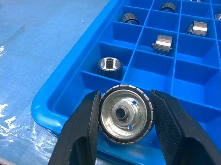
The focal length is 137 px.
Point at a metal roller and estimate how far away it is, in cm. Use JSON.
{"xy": [125, 119], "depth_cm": 9.1}
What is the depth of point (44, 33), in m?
0.261
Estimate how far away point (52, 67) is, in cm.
20.7
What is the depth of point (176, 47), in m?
0.178
